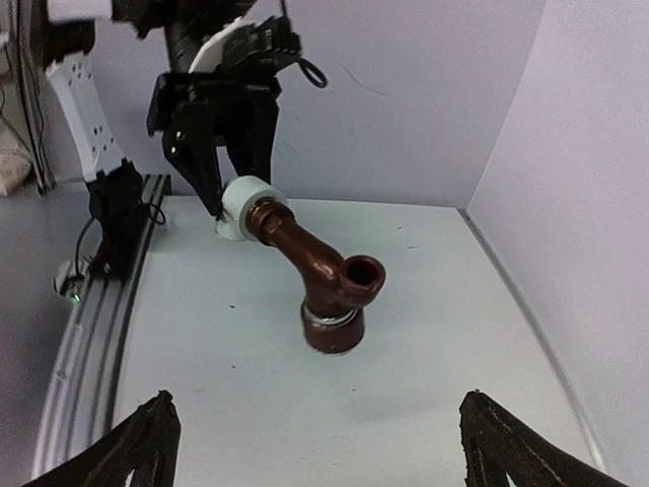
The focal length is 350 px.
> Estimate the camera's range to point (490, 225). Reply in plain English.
Relative to the camera, point (490, 225) sits at a depth of 0.779 meters.
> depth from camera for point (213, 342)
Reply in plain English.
The camera is separated from point (213, 342) by 0.463 meters.
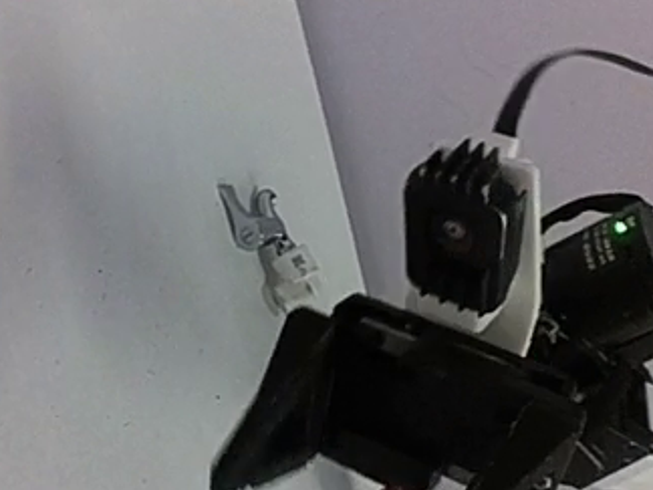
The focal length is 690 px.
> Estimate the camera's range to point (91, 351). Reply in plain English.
Relative to the camera, point (91, 351) sits at a depth of 0.452 meters.
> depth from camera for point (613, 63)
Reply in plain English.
The camera is separated from point (613, 63) by 0.720 meters.
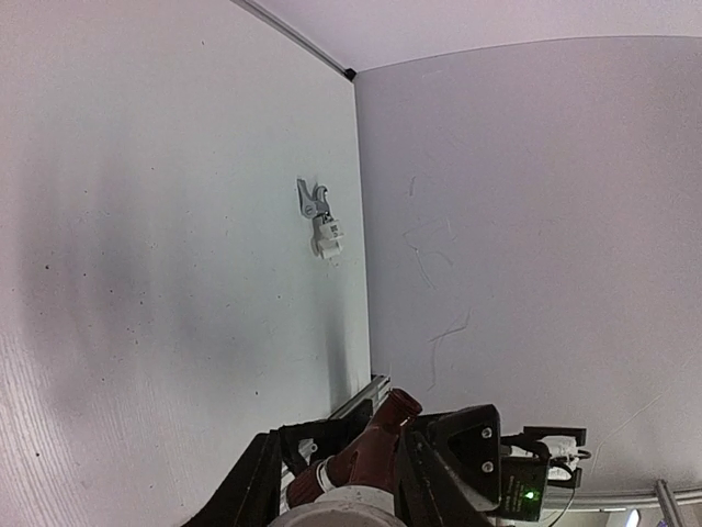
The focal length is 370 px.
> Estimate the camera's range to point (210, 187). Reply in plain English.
Relative to the camera, point (210, 187) sits at a depth of 0.434 meters.
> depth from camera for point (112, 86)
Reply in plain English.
The camera is separated from point (112, 86) by 0.305 meters.
